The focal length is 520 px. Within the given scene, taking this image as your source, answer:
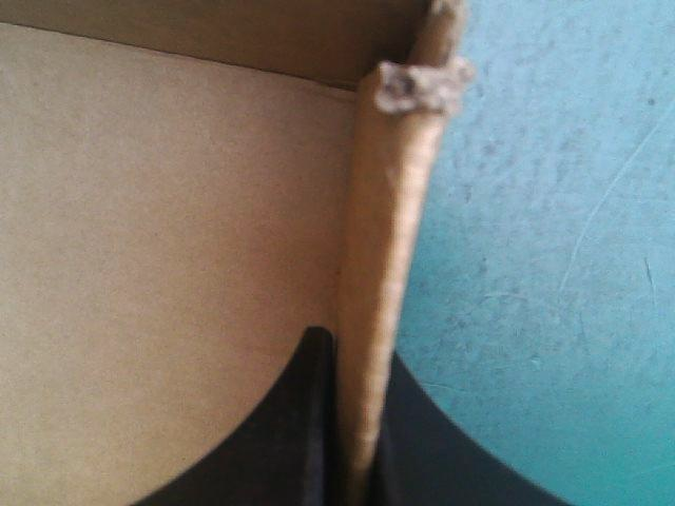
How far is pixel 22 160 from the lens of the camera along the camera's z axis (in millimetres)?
166

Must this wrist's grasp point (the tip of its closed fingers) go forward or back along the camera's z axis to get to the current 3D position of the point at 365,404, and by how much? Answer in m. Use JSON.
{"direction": "back", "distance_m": 0.037}

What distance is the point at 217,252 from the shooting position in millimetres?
171

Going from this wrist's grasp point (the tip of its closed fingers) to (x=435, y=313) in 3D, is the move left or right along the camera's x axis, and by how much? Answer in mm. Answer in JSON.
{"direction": "right", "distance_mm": 32}

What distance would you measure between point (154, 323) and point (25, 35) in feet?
0.320

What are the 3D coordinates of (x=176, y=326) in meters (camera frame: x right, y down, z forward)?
(-0.054, 0.033, 0.176)

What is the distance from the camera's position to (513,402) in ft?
0.592

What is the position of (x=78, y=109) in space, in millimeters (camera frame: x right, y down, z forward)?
(-80, -37, 163)

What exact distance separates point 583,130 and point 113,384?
176 millimetres

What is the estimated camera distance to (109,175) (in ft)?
0.547

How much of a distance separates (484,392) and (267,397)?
0.376 ft

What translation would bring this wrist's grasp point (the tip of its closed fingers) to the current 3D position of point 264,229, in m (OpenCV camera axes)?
(-0.025, -0.032, 0.047)

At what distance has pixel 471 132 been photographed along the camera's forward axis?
16.4 centimetres

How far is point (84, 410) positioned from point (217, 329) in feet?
0.182

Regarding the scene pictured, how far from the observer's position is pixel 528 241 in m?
0.170

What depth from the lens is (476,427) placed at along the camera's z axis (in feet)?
0.597

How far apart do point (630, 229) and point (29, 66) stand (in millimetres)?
195

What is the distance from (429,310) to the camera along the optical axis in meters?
0.174

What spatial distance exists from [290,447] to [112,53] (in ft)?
0.444

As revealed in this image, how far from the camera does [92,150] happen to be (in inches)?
6.50

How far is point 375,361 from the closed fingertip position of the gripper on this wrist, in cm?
4.3

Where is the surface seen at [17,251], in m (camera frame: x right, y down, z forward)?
(-0.104, 0.008, 0.172)
